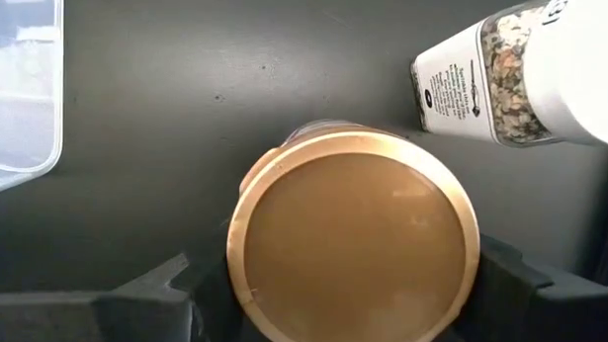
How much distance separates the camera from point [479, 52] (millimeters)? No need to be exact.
101 millimeters
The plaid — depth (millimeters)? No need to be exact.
no plaid in this image
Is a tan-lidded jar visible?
yes
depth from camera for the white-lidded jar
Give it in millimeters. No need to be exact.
97 millimeters
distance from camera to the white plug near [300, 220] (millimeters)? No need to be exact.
not found
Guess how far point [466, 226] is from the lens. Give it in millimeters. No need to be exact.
74 millimeters
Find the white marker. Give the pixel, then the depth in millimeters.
white marker not found
